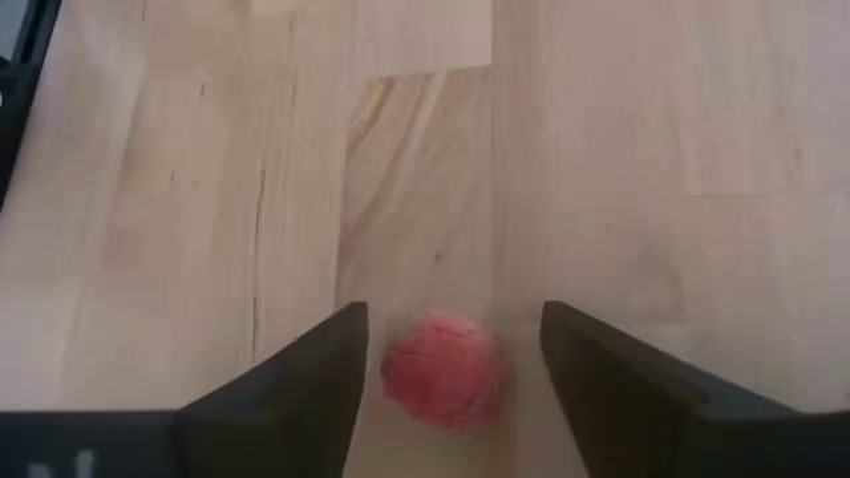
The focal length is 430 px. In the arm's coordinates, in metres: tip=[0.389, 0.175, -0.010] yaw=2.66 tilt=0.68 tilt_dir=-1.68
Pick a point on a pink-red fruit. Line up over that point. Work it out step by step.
Pink-red fruit: pixel (445, 369)
Going straight down, the gripper lands at: (463, 314)
Gap right in the image ≈ -0.002 m
Gap up in the image ≈ -0.013 m
Image right, in the arm's axes = (cos(yaw), sin(yaw)) = (cos(2.66), sin(2.66)) = (-0.886, 0.463)
Image up, in the arm's axes = (-sin(yaw), cos(yaw)) = (-0.463, -0.886)
Move = gap right × image right + gap up × image up = -0.002 × (-0.886, 0.463) + (-0.013) × (-0.463, -0.886) = (0.008, 0.011) m
New position = tip + move = (0.389, 0.175) + (0.008, 0.011) = (0.397, 0.186) m
Distance to move = √(0.008² + 0.011²) = 0.014 m
Lined up to begin with (within 0.02 m)? 0.014 < 0.02, so yes
